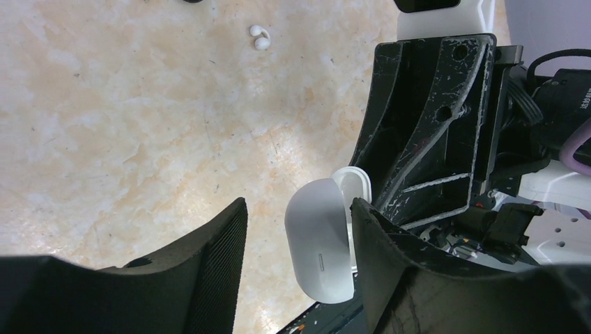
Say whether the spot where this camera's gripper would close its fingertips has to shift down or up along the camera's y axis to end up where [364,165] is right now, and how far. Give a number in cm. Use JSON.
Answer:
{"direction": "up", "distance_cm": 2.0}

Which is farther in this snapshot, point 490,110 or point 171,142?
point 171,142

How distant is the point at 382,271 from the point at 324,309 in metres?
0.408

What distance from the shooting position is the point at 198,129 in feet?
1.119

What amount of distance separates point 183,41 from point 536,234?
50.0cm

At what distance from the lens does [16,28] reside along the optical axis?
0.263 metres

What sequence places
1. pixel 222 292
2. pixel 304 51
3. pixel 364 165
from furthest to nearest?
1. pixel 304 51
2. pixel 364 165
3. pixel 222 292

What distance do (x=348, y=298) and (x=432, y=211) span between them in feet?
0.244

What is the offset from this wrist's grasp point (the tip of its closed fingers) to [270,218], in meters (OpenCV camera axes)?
(-0.040, 0.048, 0.248)

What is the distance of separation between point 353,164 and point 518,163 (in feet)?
0.533

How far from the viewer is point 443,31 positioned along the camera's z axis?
17.8 centimetres

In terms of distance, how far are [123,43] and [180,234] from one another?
213 millimetres

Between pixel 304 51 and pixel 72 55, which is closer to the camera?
pixel 72 55

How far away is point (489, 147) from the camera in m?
0.176

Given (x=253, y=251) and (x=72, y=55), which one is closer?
(x=72, y=55)

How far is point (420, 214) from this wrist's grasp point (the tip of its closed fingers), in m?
0.075

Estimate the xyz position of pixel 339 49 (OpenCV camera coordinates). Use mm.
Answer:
(53, -159, 404)

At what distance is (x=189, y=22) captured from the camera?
321mm

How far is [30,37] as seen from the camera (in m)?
0.268

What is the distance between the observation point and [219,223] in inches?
4.36

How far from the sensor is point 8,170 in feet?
0.901

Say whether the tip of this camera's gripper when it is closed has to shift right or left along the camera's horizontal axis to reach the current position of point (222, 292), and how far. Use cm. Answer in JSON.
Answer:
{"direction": "left", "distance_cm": 2.6}

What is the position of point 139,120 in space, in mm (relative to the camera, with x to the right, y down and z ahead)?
(-170, -49, 314)

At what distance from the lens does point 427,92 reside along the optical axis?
0.597 feet

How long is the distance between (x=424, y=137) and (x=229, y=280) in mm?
118

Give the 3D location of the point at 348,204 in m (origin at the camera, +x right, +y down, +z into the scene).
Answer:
(0.025, 0.020, 0.159)

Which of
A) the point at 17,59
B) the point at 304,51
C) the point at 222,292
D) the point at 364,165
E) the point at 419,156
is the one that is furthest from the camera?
the point at 304,51
